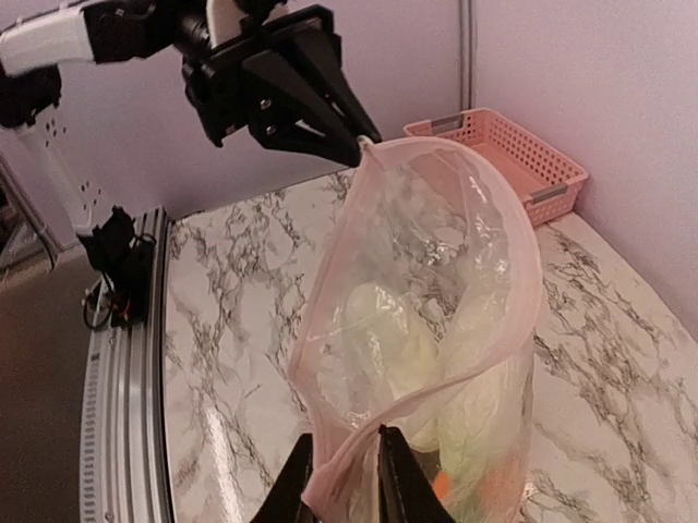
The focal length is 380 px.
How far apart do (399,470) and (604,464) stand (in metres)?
0.39

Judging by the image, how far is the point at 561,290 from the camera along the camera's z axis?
0.46m

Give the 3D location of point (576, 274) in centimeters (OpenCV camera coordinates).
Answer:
(34.7, 2.3, 47.6)

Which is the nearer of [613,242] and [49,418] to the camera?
[49,418]

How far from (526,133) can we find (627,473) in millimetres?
579

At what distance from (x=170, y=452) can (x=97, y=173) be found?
1.920 ft

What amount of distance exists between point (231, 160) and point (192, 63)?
1.988ft

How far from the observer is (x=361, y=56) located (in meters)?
0.68

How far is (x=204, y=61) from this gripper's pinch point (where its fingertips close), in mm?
193

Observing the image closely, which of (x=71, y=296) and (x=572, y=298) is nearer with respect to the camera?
(x=572, y=298)

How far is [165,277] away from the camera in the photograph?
1.968 feet

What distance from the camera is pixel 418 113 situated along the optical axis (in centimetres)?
80.3

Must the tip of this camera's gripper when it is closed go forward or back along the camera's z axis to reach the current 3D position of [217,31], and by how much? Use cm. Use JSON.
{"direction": "forward", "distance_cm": 8.4}

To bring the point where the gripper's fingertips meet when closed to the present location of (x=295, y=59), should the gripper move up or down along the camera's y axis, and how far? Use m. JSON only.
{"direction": "up", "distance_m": 0.164}

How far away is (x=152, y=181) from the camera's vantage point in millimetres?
722

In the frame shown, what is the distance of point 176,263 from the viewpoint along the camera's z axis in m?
0.62

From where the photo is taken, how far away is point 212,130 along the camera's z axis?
0.712 feet

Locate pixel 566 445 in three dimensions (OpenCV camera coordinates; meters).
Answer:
(0.244, 0.201, 0.320)

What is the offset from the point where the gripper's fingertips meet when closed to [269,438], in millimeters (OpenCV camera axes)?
(-79, 149, 290)

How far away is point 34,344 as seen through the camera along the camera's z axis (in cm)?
52.3

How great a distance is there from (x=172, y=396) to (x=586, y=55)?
778 mm

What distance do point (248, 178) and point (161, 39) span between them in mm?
558

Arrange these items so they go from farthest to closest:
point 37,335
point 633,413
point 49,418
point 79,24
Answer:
point 37,335 > point 49,418 > point 633,413 > point 79,24

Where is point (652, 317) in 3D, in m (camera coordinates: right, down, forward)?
(0.441, 0.083, 0.397)

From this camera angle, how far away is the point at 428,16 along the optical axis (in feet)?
2.16

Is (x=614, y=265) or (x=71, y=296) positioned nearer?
(x=614, y=265)

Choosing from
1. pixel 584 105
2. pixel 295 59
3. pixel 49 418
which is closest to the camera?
pixel 295 59
